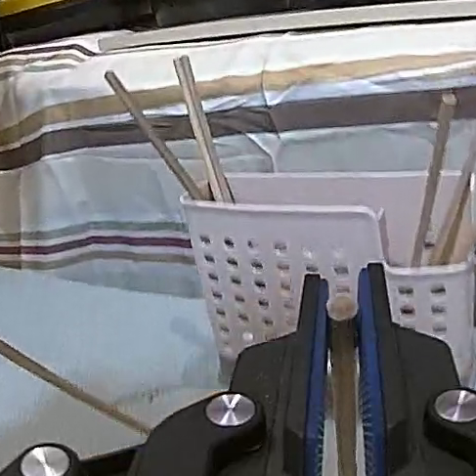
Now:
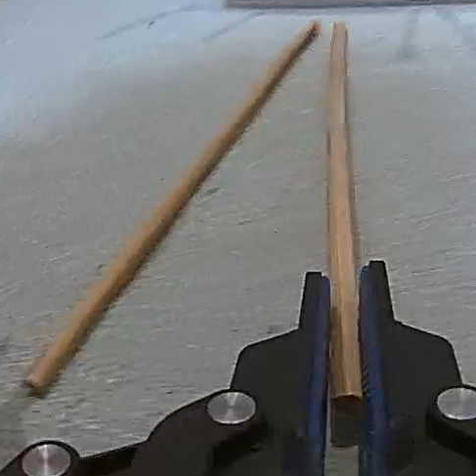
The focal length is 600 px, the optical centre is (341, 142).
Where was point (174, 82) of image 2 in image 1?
out of view
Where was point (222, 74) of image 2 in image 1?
out of view
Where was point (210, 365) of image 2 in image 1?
out of view
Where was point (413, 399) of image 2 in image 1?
on the gripper
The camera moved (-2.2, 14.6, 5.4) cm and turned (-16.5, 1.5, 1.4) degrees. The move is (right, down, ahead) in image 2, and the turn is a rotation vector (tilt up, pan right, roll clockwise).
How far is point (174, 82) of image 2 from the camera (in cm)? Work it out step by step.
Same point in image 1: out of view, so can't triangulate
Estimated depth ≈ 28.3 cm
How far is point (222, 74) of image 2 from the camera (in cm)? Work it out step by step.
Same point in image 1: out of view, so can't triangulate
Estimated depth ≈ 28.4 cm
